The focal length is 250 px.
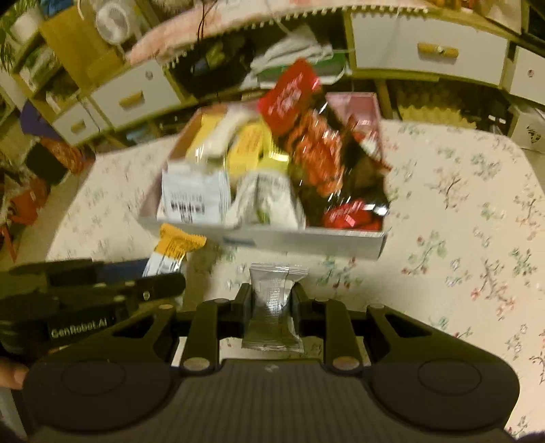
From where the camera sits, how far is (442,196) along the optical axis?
21.9 centimetres

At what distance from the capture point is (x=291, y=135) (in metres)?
0.222

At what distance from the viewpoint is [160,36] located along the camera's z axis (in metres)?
0.542

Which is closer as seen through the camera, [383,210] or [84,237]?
[383,210]

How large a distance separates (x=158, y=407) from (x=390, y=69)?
2.523 ft

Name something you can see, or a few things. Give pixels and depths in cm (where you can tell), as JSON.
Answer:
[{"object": "big red bag", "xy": [317, 153], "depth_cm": 20.3}, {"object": "silver packet", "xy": [273, 303]}]

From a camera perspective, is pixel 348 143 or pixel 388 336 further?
pixel 348 143

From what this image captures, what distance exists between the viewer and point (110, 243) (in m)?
0.310

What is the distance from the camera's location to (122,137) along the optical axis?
3.120 ft

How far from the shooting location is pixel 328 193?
19.6 centimetres

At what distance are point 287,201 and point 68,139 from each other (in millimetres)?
1318

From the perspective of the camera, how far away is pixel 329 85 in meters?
0.611

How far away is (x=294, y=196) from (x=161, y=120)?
0.872 meters

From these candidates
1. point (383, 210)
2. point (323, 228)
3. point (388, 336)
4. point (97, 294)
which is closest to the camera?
point (388, 336)

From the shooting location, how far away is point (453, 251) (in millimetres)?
190

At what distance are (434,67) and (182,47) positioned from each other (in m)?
0.709

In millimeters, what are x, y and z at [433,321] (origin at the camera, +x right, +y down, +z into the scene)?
(133, 74, 168)

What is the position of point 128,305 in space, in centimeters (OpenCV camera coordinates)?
(-8.0, 4.2, 12.3)
